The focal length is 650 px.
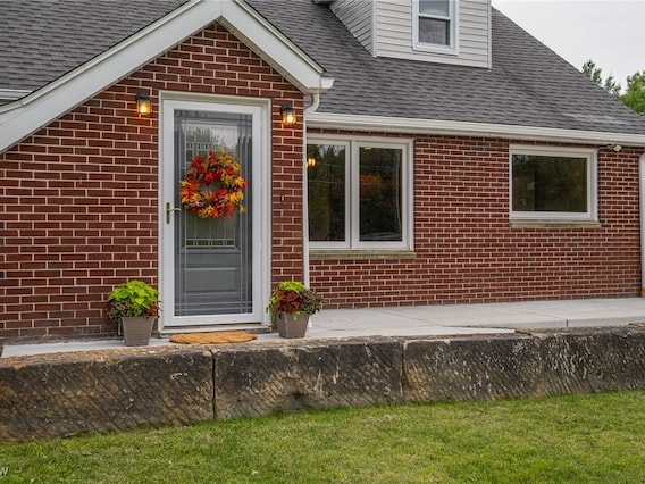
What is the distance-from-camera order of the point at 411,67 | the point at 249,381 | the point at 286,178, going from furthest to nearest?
the point at 411,67 > the point at 286,178 > the point at 249,381

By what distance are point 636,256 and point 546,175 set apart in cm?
218

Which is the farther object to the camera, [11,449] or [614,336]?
[614,336]

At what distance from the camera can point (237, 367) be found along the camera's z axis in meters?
4.55

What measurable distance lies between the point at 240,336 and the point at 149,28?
2.99m

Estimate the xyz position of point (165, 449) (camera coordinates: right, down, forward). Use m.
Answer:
(-0.95, 1.25, 3.92)

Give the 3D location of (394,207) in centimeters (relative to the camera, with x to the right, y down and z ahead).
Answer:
(104, -50, 945)

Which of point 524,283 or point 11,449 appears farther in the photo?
point 524,283

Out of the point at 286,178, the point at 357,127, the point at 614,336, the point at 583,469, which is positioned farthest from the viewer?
the point at 357,127

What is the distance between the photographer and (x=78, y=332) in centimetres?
599

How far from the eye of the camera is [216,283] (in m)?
6.50

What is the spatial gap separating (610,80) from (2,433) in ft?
167

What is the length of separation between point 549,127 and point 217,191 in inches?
229

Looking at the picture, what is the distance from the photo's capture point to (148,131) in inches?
245

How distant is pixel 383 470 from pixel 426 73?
8159mm

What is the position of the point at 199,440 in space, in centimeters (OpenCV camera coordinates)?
(-78, 125, 409)

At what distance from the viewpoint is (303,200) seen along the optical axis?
690cm

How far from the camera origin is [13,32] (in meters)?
8.59

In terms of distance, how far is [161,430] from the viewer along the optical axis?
4.31 m

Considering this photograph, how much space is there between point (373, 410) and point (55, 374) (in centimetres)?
223

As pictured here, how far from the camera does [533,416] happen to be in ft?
15.8

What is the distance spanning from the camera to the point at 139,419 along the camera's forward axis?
4276 millimetres

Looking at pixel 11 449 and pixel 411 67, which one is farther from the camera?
pixel 411 67
